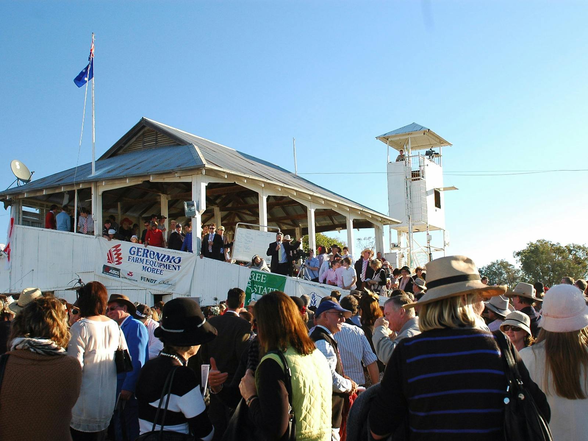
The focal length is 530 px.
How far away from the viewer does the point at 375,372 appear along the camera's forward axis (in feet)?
16.4

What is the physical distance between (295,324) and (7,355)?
77.2 inches

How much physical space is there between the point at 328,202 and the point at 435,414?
62.7ft

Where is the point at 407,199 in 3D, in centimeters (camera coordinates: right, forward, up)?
(653, 3033, 123)

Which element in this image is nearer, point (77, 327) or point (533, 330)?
point (77, 327)

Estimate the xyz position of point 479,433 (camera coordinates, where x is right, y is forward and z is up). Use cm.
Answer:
(85, 242, -98)

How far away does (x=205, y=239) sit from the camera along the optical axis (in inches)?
639

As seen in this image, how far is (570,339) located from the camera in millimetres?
3215

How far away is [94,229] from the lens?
1755cm

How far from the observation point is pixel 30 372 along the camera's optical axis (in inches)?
137

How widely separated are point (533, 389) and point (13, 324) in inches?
134

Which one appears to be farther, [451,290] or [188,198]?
[188,198]

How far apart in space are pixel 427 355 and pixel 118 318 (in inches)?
161

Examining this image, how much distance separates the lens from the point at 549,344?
327 cm

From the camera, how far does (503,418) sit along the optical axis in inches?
96.0

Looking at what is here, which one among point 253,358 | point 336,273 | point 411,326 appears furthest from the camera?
point 336,273

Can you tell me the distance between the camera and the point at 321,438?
3264 mm

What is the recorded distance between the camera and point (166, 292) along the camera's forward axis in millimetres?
16297

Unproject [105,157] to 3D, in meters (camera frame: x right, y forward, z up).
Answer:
(-8.52, 23.84, 2.86)

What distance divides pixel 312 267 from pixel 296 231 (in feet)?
33.4

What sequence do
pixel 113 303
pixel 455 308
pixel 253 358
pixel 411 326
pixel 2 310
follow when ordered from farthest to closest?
pixel 2 310 → pixel 113 303 → pixel 411 326 → pixel 253 358 → pixel 455 308

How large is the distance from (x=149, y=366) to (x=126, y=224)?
51.6 feet

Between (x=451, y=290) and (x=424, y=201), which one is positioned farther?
(x=424, y=201)
